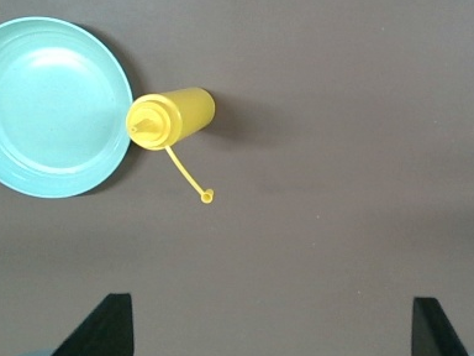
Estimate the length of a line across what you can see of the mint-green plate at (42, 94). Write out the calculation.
True size ~ 19.9 cm
Edge pixels: (43, 17), (43, 197)
Size in pixels = 197 - 17 = 180 px
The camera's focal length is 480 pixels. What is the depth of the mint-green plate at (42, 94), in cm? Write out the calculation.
Distance from the camera = focal length * true size / size in pixels = 480 * 19.9 / 180 = 53.1 cm
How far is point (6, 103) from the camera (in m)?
0.538
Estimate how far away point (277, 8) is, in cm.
52.0
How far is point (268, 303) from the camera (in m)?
0.578
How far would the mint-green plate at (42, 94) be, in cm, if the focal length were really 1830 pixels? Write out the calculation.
Distance from the camera = focal length * true size / size in pixels = 1830 * 19.9 / 180 = 202.3 cm
